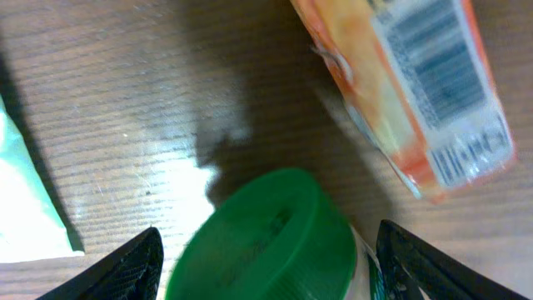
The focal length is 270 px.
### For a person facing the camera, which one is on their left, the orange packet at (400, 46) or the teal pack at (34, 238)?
The orange packet.

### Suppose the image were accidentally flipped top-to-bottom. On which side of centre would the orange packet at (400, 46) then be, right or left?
Right.

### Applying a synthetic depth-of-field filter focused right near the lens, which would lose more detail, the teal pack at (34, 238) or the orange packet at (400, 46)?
The teal pack.

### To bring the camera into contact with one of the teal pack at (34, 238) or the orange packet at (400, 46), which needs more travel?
The teal pack.

